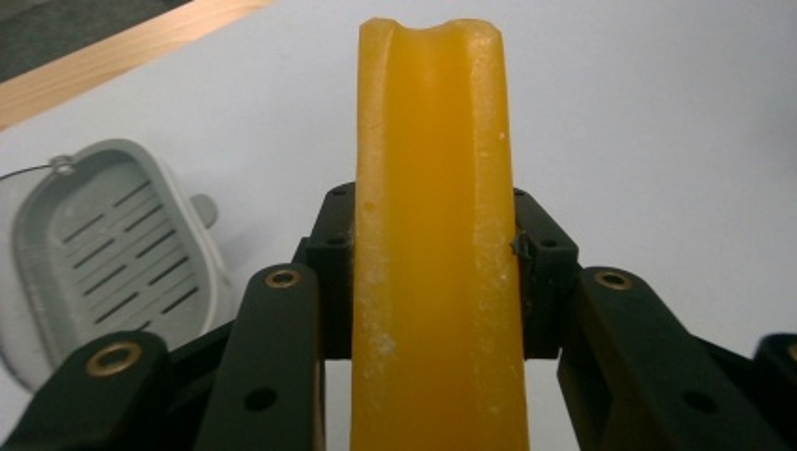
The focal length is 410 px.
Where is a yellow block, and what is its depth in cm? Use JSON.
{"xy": [438, 401], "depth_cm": 7.2}
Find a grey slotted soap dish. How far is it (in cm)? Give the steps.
Position in the image: (121, 271)
Edges: (17, 266), (206, 232)
Span in the image = √((206 − 17)² + (266 − 232)²) = 192 px
Real span ≈ 9.4 cm
Depth = focal length × real span / span in the image = 410 × 9.4 / 192 = 20.1 cm
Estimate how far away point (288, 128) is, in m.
0.275
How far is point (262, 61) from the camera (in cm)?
29.5
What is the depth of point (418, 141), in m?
0.084
